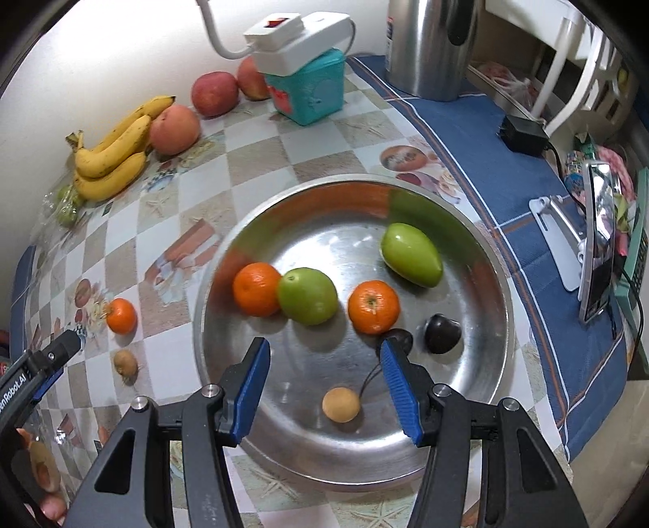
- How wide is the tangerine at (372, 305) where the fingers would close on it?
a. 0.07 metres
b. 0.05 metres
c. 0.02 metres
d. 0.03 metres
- d
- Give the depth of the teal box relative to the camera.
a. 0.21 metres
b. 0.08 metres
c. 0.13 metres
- a
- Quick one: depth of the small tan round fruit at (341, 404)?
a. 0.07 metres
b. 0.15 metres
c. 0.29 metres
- b
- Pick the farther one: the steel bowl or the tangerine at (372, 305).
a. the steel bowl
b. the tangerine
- a
